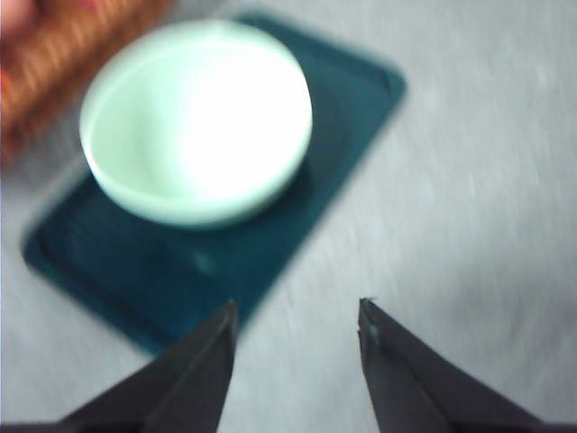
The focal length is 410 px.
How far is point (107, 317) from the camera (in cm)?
24.9
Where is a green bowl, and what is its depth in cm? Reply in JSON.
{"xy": [196, 115], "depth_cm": 28.8}
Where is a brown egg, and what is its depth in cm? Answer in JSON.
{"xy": [16, 26], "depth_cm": 32.6}
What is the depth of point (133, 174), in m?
0.255
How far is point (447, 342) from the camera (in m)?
0.240
